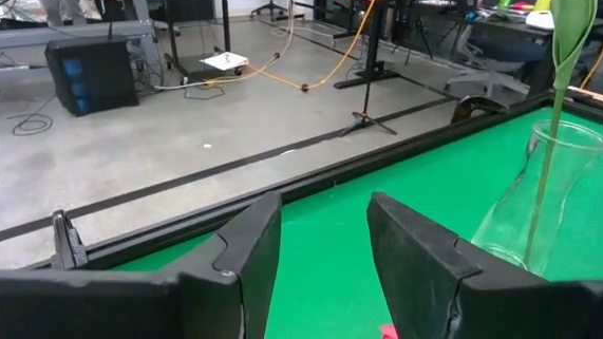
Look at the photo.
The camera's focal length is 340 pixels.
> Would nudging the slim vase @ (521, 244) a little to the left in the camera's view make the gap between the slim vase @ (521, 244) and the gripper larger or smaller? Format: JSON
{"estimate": "smaller"}
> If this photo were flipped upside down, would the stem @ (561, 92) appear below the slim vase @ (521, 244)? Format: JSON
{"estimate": "yes"}
